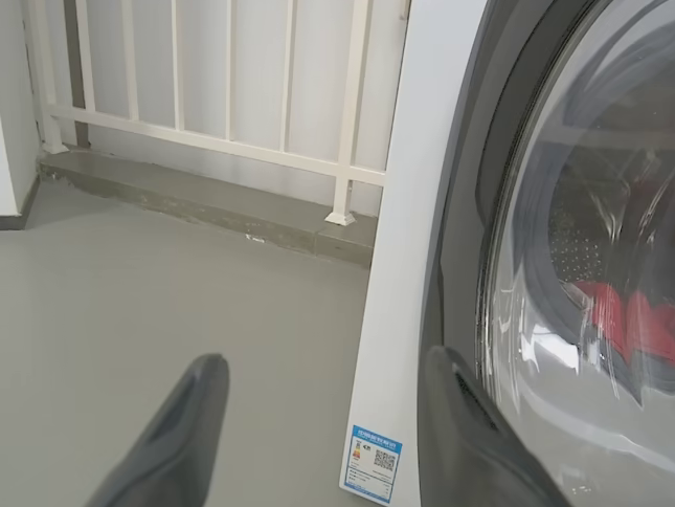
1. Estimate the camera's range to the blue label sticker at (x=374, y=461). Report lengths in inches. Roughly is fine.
It's roughly 23 in from the lens.
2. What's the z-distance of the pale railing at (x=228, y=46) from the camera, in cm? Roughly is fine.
The camera is 118 cm from the pale railing at (x=228, y=46).
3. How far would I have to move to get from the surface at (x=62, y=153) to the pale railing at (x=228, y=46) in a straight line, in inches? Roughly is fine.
They're about 24 in apart.
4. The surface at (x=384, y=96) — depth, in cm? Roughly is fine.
The surface at (x=384, y=96) sits about 108 cm away.
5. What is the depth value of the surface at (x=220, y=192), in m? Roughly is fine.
1.33 m or so.
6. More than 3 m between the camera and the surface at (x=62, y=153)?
No.
